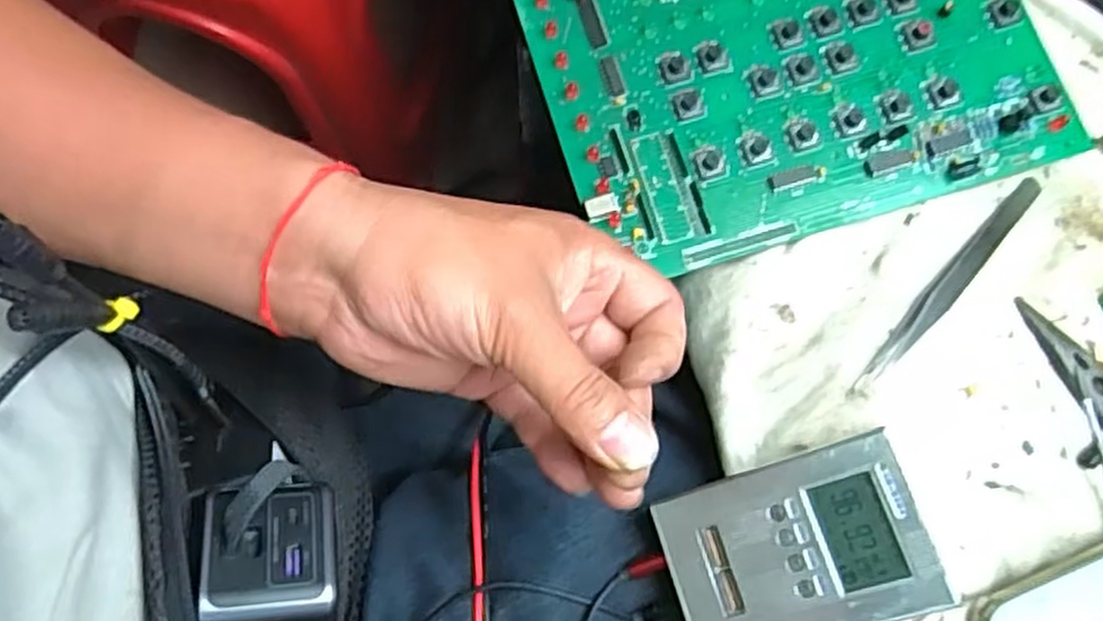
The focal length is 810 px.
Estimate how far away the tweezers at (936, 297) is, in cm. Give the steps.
Opposite edges: (1039, 183), (857, 389)
Real size across the view ≈ 11.7 cm
Size in pixels = sqrt((1039 - 857)^2 + (389 - 183)^2) = 275 px
Depth = focal length * real size / size in pixels = 810 * 11.7 / 275 = 34.5 cm
